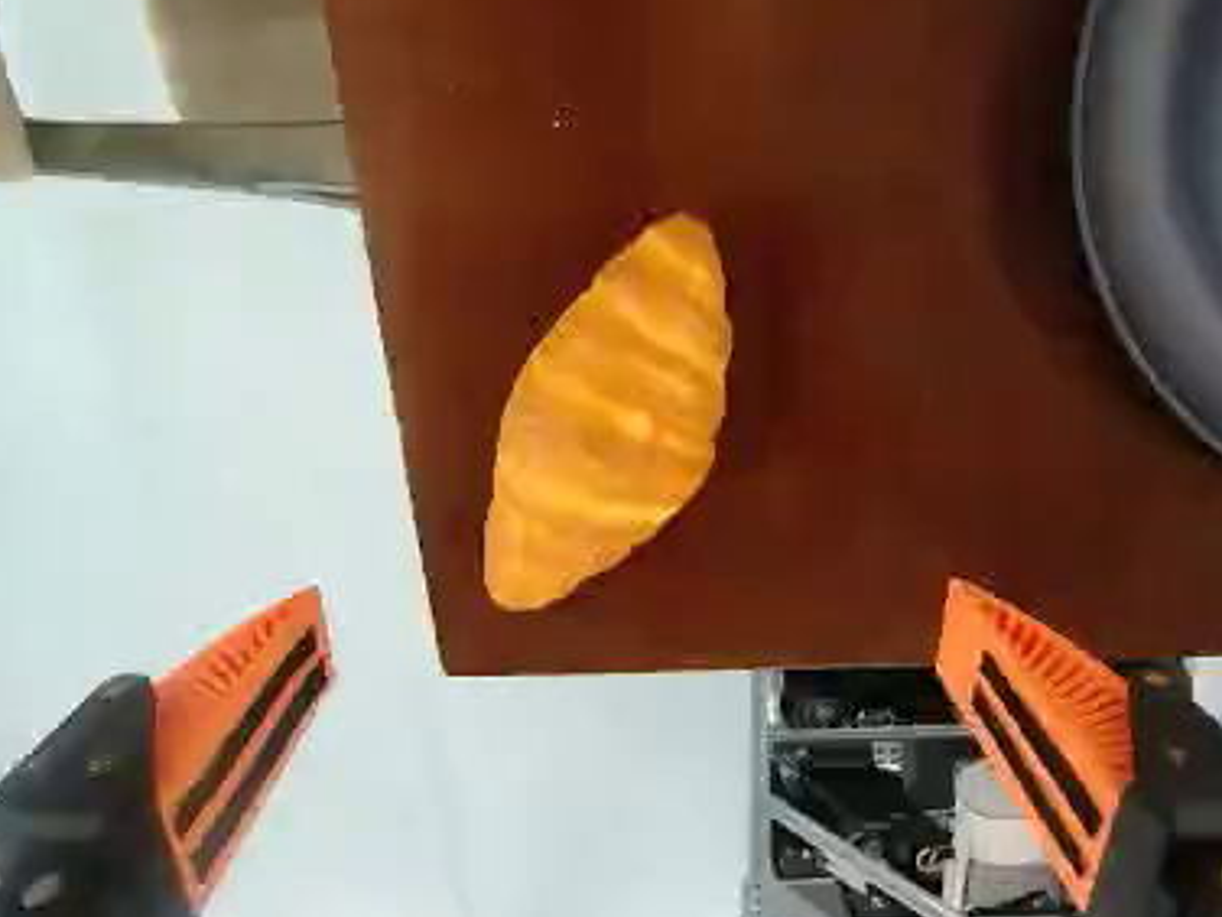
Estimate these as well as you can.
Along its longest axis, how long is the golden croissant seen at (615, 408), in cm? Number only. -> 12.1
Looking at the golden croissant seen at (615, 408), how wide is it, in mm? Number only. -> 65
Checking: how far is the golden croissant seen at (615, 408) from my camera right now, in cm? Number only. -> 23.6
